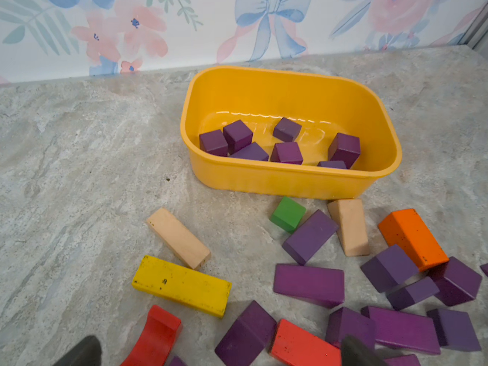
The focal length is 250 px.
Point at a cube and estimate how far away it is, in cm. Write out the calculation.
Pixel: (456, 335)
Edges: (438, 337), (472, 323)
Apparent size = √((472 - 438)² + (337 - 323)²) = 37 px
True size ≈ 3.5 cm
Depth = focal length × true size / apparent size = 250 × 3.5 / 37 = 23.6 cm
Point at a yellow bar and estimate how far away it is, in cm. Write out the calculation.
Pixel: (161, 279)
Edges: (137, 270), (227, 300)
Apparent size = √((227 - 137)² + (300 - 270)²) = 95 px
True size ≈ 8.8 cm
Depth = focal length × true size / apparent size = 250 × 8.8 / 95 = 23.2 cm
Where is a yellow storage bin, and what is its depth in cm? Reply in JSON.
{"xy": [333, 105], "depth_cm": 35.6}
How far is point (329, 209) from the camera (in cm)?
30.0
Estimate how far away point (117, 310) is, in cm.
23.2
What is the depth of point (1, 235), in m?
0.264
